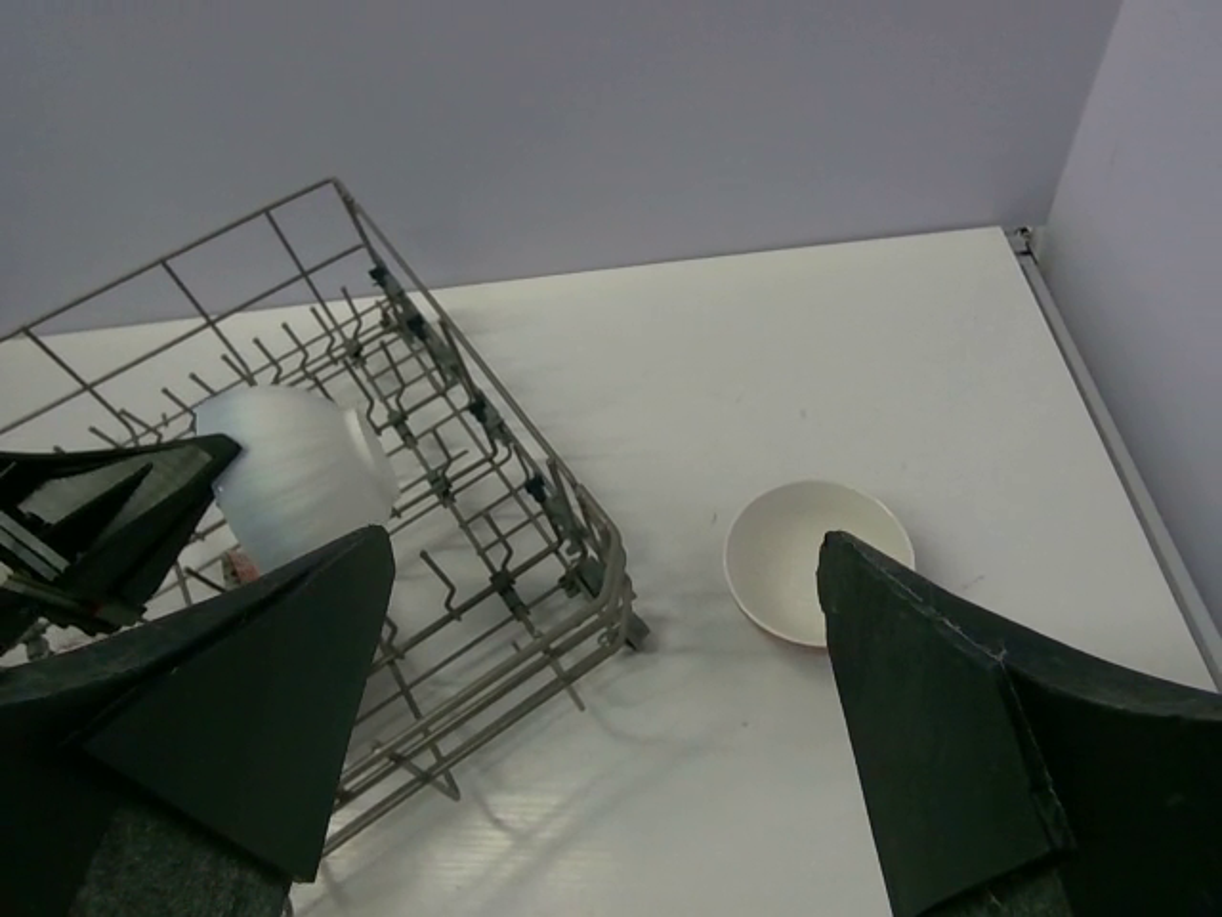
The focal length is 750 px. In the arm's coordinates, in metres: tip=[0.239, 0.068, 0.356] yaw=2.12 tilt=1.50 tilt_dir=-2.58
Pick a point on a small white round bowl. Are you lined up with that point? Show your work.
Small white round bowl: at (774, 539)
Spot straight below the gripper: (716, 840)
Gap right in the picture ≈ 0.052 m
Gap up in the picture ≈ 0.190 m
Picture right, in the arm's axes = (cos(yaw), sin(yaw)) = (cos(2.12), sin(2.12)) = (-0.522, 0.853)
Picture up, in the arm's axes = (-sin(yaw), cos(yaw)) = (-0.853, -0.522)
Move = gap right × picture right + gap up × picture up = 0.052 × (-0.522, 0.853) + 0.190 × (-0.853, -0.522) = (-0.189, -0.055) m
Target = tip + move = (0.239, 0.068) + (-0.189, -0.055) = (0.050, 0.013) m
Length of the move = √((-0.189)² + (-0.055)²) = 0.197 m
Lined up (within 0.02 m)? 0.197 ≥ 0.02, so no
